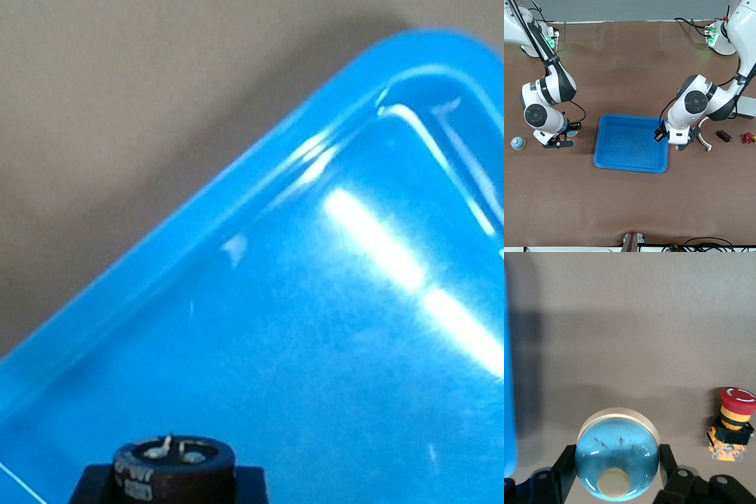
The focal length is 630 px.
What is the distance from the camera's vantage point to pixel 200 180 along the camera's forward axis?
23.2 centimetres

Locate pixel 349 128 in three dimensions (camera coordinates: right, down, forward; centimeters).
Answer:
(3.3, -4.2, 22.0)

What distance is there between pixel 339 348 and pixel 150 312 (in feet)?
0.25

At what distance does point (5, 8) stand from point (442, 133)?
158 millimetres

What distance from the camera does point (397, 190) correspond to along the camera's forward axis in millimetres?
241

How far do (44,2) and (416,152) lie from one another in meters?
0.14

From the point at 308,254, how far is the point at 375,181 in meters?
0.04

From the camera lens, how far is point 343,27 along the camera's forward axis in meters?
0.23

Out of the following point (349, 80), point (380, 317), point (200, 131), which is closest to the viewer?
point (349, 80)

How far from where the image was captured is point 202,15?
0.22m

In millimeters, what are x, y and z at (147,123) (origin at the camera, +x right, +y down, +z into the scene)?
(-37, -46, 224)

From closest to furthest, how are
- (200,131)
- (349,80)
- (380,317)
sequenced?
(349,80)
(200,131)
(380,317)

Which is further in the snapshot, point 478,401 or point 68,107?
point 478,401

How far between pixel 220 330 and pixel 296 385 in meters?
0.04

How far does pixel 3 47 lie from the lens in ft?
0.69

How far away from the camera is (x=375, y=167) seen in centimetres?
23.7

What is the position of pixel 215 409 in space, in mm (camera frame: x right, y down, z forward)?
(-15, 64, 251)

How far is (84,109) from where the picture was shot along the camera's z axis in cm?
22.0

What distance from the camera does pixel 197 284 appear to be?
23.7 centimetres

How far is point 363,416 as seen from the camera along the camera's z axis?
0.26 meters

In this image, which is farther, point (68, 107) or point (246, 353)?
point (246, 353)

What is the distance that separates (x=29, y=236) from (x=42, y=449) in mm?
88

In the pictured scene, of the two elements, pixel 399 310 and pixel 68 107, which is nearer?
pixel 68 107
